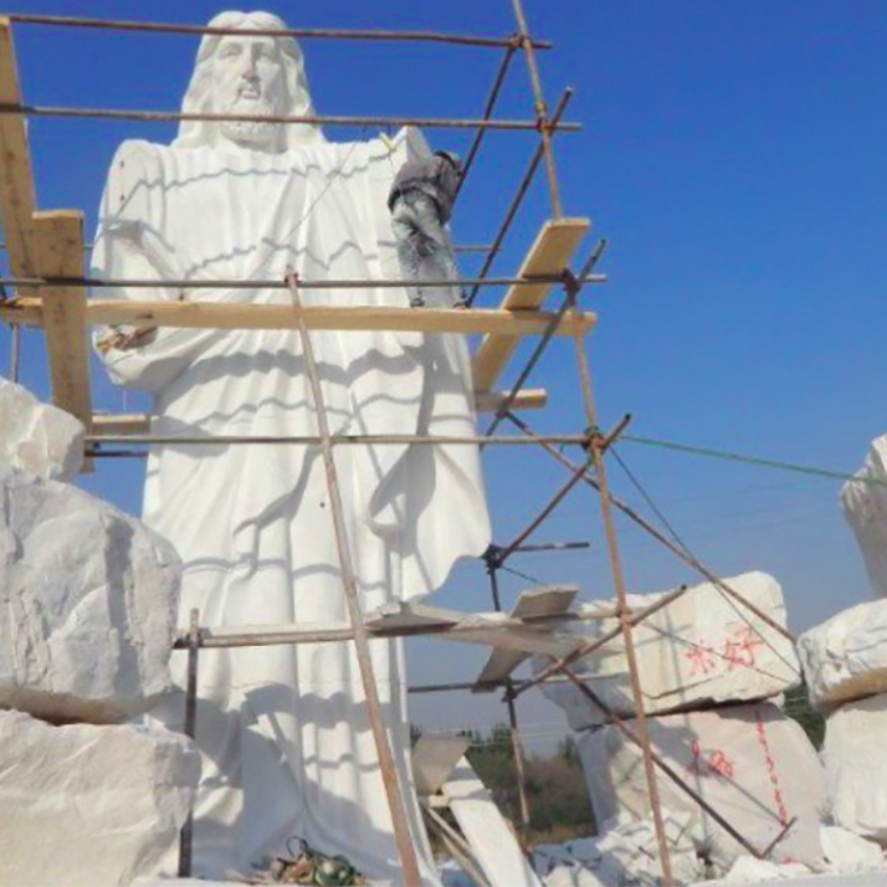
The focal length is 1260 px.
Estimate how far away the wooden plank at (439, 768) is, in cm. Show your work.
Edge pixels: (431, 734), (431, 796)
Actual span ≈ 29.2 cm
Span in pixels = 796 − 734 = 62 px
Distance from the camera = focal length × actual span ÷ span in pixels = 1260 × 29.2 ÷ 62 = 593.4 cm
